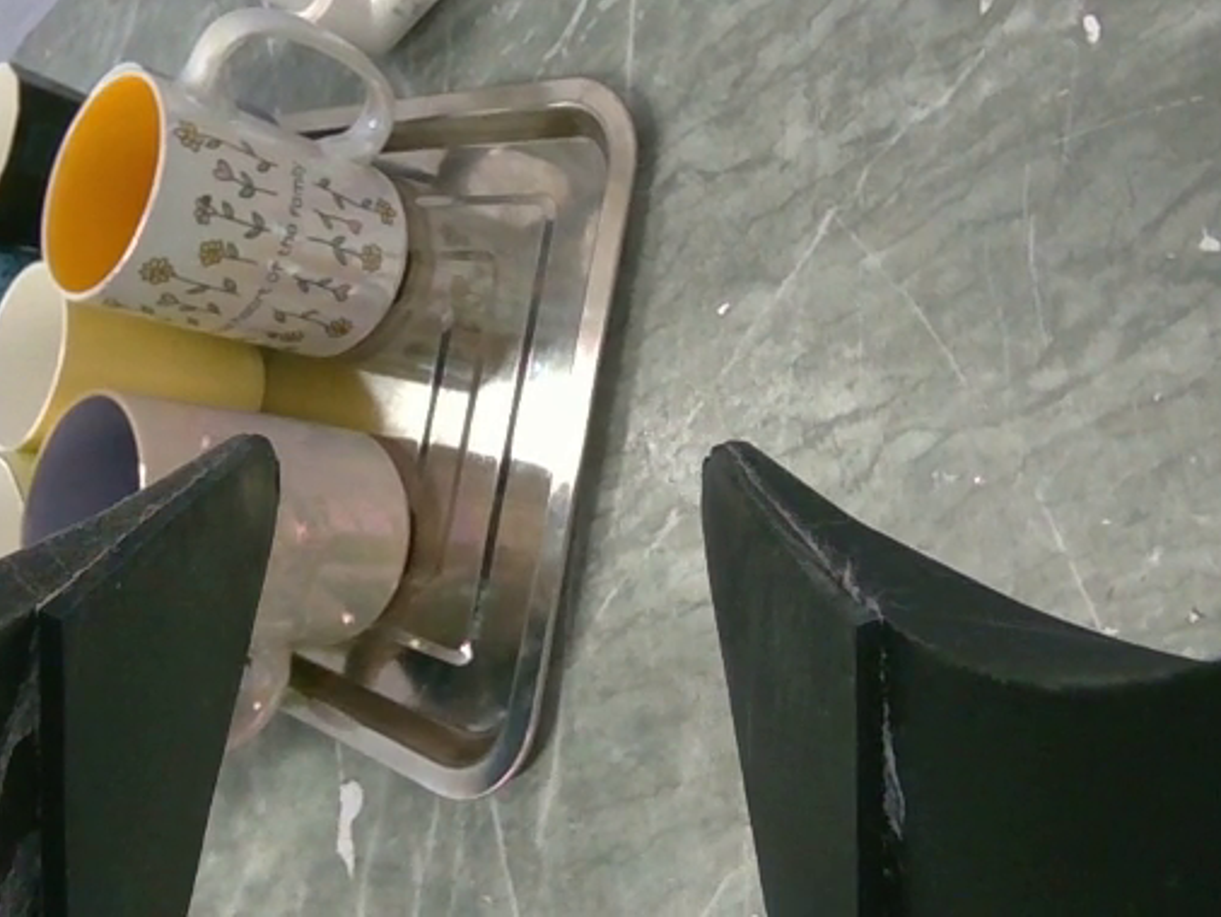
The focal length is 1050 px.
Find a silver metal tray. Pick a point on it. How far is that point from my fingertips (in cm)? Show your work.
Where the fingertips would meet: pixel (487, 464), depth ~ 14.9 cm
Silver metal tray: pixel (512, 158), depth ~ 41.4 cm
Forward = object depth - fingertip depth = 41.4 - 14.9 = 26.5 cm
Right of the fingertips ~ 0.0 cm
Down from the fingertips ~ -8.8 cm
Distance = sqrt(forward**2 + right**2 + down**2) = sqrt(26.5**2 + 0.0**2 + (-8.8)**2) = 27.9 cm
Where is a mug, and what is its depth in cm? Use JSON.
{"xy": [228, 223], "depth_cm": 37.1}
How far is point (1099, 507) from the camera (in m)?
0.255
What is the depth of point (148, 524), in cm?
10.7
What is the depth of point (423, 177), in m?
0.446
